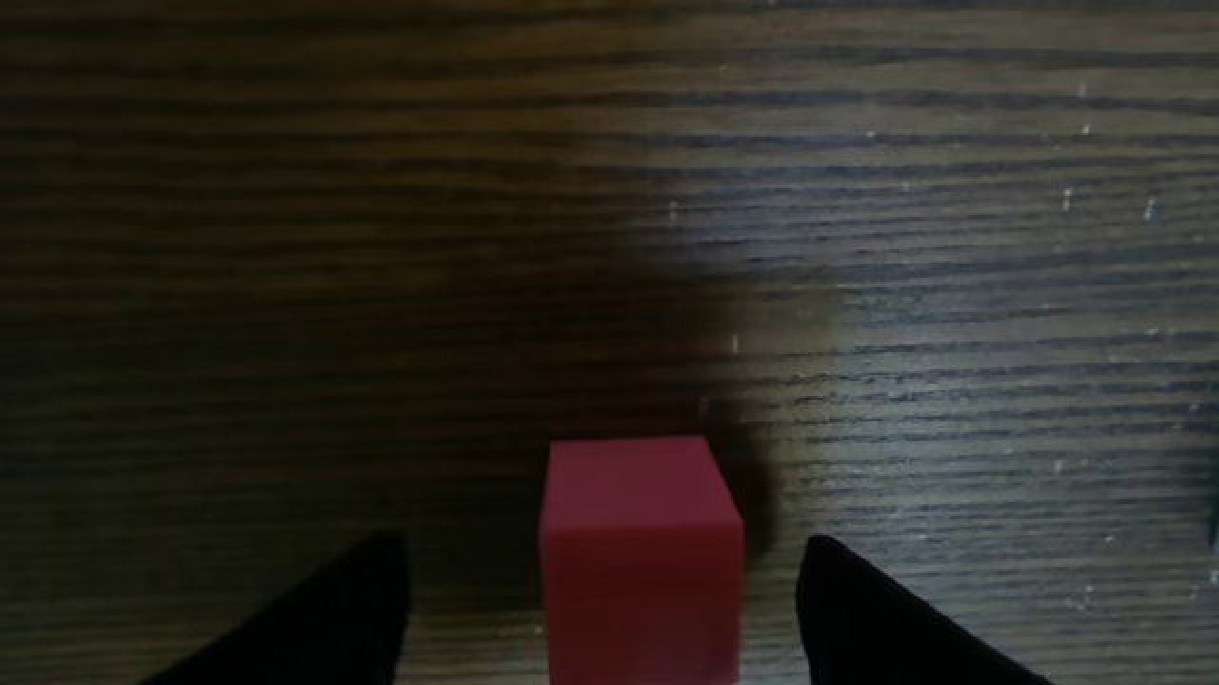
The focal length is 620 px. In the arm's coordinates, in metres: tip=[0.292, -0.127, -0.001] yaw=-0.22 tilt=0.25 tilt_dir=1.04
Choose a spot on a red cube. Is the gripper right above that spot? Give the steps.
Red cube: pixel (639, 552)
Going straight down, the gripper lands at: (597, 572)
Error right in the picture ≈ 0.005 m
Error up in the picture ≈ 0.014 m
Picture right, in the arm's axes = (cos(yaw), sin(yaw)) = (cos(-0.22), sin(-0.22)) = (0.976, -0.218)
Picture up, in the arm's axes = (-sin(yaw), cos(yaw)) = (0.218, 0.976)
Move = error right × picture right + error up × picture up = 0.005 × (0.976, -0.218) + 0.014 × (0.218, 0.976) = (0.008, 0.013) m
Target = tip + move = (0.292, -0.127) + (0.008, 0.013) = (0.300, -0.114) m
Length of the move = √(0.008² + 0.013²) = 0.015 m
Lined up (within 0.02 m)? 0.015 < 0.02, so yes
